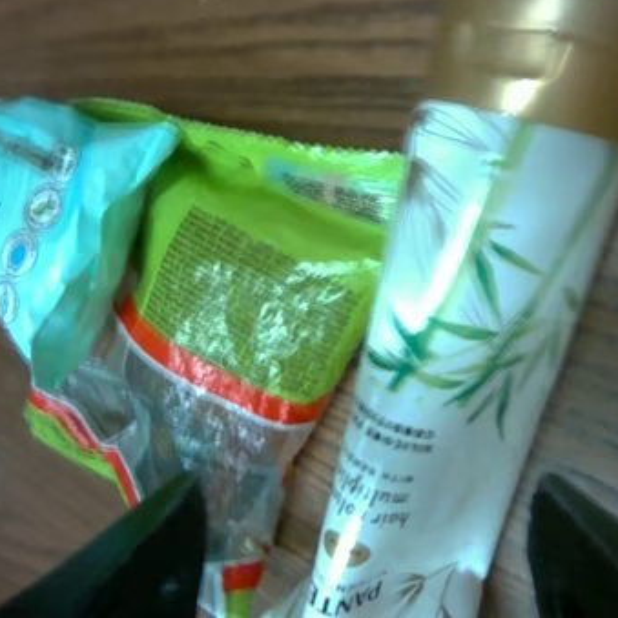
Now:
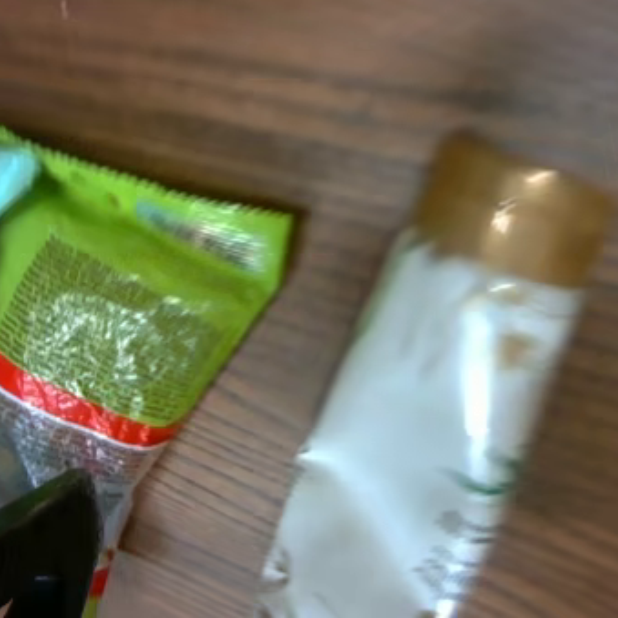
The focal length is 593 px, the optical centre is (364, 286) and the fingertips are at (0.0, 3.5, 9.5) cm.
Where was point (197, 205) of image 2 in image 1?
[320, 152]
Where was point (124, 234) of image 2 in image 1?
[260, 199]
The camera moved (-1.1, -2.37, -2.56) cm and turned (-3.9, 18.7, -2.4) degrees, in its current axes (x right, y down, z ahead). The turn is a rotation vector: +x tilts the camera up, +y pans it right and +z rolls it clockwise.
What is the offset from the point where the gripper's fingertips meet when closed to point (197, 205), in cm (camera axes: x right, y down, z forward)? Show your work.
In image 1: (320, 152)
Lens distortion: small
With the camera's turn undone = (320, 152) rotated by (3.9, -18.7, 2.4) degrees = (117, 89)
Disparity in y = 89 - 205 = -116 px
Pixels from centre = 89 - 286 = -197 px
Depth = (focal length * move down - pixels from centre * move ahead) / disparity = (593 * (-2.37) - (-197) * (-2.56)) / (-116) = (-1405.41 - 504.32) / (-116) = -1909.73 / (-116) = 16.5 cm
Right of the camera = (x - centre x) * depth / focal length = (197 - 364) * 16.5 / 593 = -4.6 cm
Down from the camera = (y - centre y) * depth / focal length = (205 - 286) * 16.5 / 593 = -2.3 cm
Offset = (right, down, depth) - fingertips = (-4.6, -2.3, 16.5) - (0.0, 3.5, 9.5) = (-4.6, -5.8, 7.0) cm
Is that point where the fingertips would close? no
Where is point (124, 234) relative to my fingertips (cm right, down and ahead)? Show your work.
In image 1: (260, 199)
Lens distortion: small
With the camera's turn undone = (260, 199) rotated by (3.9, -18.7, 2.4) degrees = (42, 134)
Disparity in y = 134 - 234 = -100 px
Pixels from centre = 134 - 286 = -152 px
Depth = (focal length * move down - pixels from centre * move ahead) / disparity = (593 * (-2.37) - (-152) * (-2.56)) / (-100) = (-1405.41 - 389.12) / (-100) = -1794.53 / (-100) = 17.9 cm
Right of the camera = (x - centre x) * depth / focal length = (124 - 364) * 17.9 / 593 = -7.2 cm
Down from the camera = (y - centre y) * depth / focal length = (234 - 286) * 17.9 / 593 = -1.6 cm
Offset = (right, down, depth) - fingertips = (-7.2, -1.6, 17.9) - (0.0, 3.5, 9.5) = (-7.2, -5.1, 8.4) cm
Is that point where the fingertips would close? no
